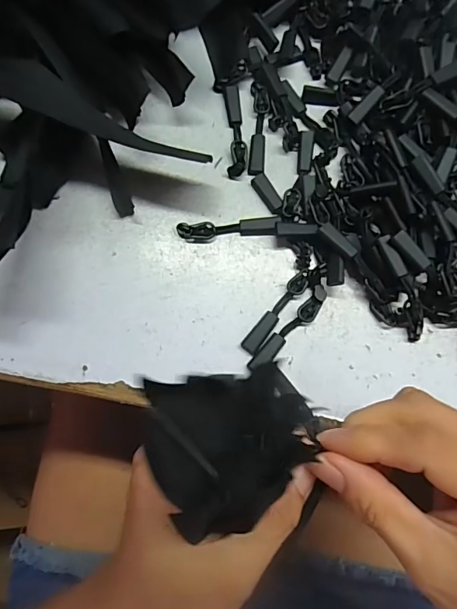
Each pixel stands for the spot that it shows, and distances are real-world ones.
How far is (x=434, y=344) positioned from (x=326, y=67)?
174 mm

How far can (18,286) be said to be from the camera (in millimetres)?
245

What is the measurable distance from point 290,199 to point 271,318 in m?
0.07

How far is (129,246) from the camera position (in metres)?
0.25

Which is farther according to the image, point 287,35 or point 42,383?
point 287,35

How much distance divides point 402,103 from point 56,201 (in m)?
0.20

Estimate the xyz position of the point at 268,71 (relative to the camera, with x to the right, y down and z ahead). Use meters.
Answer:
(0.024, -0.139, 0.258)

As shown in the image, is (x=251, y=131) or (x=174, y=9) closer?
(x=174, y=9)

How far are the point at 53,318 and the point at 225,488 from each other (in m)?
0.16

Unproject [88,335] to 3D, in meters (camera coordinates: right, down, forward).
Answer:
(-0.077, 0.017, 0.239)

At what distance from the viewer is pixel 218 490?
0.12m

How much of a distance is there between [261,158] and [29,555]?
0.36 meters

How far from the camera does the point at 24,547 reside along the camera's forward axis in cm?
36.7

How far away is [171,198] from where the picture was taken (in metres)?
0.26

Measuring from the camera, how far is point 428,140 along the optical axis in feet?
0.81

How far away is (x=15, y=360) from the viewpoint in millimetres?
238

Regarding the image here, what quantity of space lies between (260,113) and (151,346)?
15.2 cm

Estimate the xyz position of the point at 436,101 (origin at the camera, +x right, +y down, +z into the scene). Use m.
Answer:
(0.114, -0.111, 0.238)

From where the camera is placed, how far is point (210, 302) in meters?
0.24

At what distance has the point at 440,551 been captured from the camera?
0.517 ft
